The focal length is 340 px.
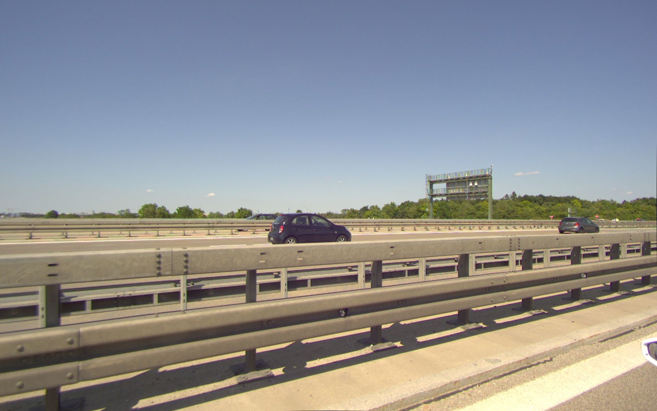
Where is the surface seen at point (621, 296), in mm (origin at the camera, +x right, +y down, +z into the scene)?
(4791, 1404, 5558)

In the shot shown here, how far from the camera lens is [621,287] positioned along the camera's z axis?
6253 millimetres

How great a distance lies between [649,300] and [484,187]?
205 ft

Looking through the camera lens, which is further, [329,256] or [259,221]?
[259,221]

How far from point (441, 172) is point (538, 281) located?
71148 millimetres

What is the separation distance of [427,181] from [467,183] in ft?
33.1

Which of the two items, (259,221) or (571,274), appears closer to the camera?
(571,274)

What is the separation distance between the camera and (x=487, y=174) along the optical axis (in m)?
62.5

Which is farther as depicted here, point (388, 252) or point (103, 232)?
point (103, 232)

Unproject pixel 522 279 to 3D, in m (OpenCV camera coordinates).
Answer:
(2.34, 0.84, 4.12)

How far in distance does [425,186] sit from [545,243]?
7222 centimetres

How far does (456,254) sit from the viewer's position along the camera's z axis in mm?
4176

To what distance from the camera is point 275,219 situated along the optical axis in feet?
48.8

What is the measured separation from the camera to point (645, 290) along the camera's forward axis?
19.5ft

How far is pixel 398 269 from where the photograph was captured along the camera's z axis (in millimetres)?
6125

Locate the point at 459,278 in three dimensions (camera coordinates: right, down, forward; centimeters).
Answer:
(328, 174, 859)

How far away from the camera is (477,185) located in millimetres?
65524

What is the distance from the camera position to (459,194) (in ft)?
227

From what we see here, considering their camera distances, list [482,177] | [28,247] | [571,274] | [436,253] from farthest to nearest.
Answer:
1. [482,177]
2. [28,247]
3. [571,274]
4. [436,253]

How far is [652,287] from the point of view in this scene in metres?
6.29

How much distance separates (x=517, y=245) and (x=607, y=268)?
202 cm

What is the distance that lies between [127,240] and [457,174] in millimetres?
63177

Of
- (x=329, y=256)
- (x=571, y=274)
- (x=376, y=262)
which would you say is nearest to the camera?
(x=329, y=256)
